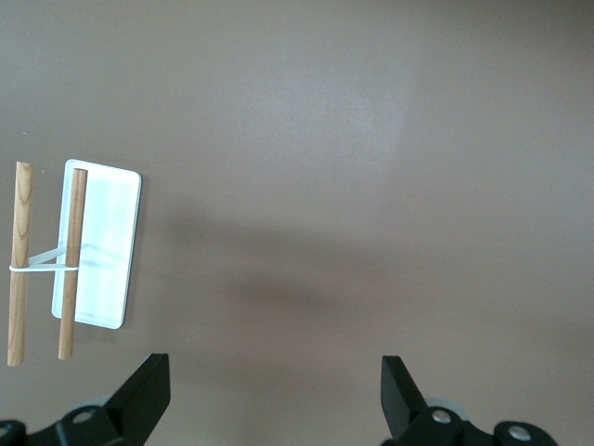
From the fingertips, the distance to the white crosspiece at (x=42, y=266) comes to 38 centimeters.
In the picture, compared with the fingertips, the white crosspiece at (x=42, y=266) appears higher.
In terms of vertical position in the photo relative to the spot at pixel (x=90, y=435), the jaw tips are further up.
